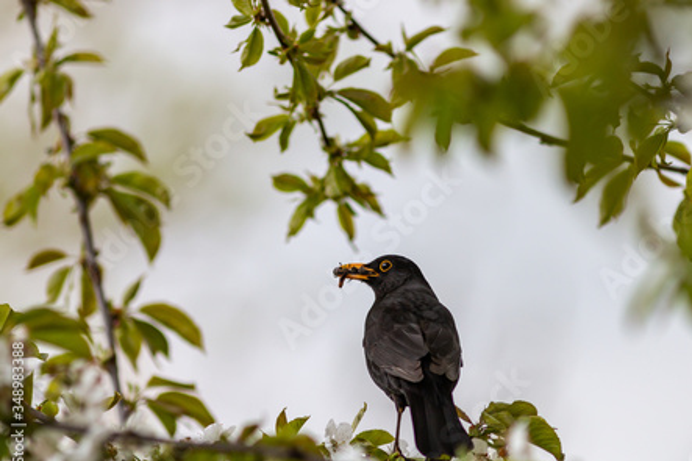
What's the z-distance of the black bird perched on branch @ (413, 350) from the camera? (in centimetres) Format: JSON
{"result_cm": 128.0}
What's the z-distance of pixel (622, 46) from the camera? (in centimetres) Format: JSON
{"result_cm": 67.0}
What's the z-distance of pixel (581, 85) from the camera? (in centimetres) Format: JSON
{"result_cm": 68.2}
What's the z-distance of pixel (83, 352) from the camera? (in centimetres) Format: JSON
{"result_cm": 77.6}
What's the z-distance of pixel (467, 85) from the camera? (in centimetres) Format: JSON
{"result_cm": 68.4}
